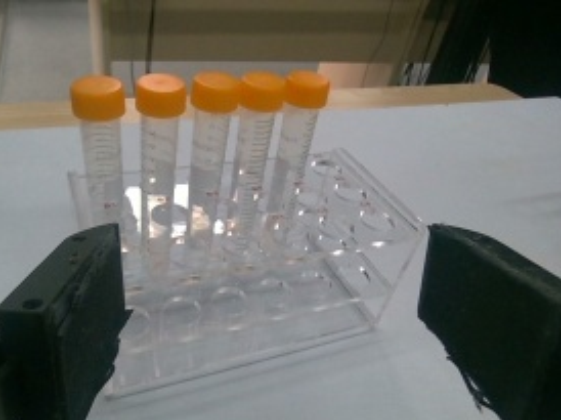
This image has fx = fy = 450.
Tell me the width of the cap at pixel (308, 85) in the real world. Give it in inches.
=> Approx. 0.8 inches
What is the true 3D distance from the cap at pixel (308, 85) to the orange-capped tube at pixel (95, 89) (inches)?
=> Approx. 3.6 inches
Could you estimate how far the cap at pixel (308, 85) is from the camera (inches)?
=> Approx. 7.9 inches
